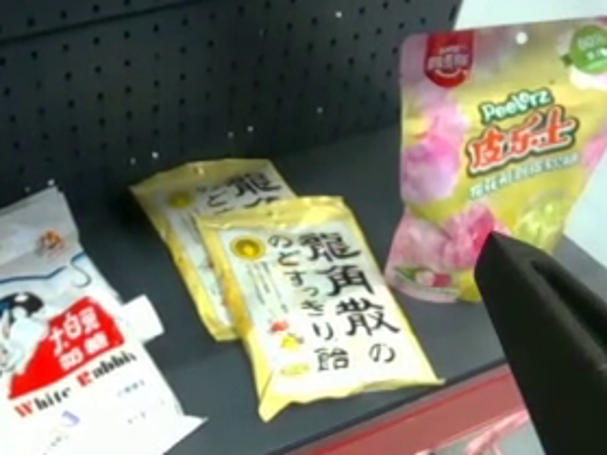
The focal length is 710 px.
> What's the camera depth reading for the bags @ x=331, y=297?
0.540 meters
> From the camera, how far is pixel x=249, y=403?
0.486 meters
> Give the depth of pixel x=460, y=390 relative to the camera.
0.532 meters
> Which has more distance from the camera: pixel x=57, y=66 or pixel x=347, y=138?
Pixel x=347, y=138
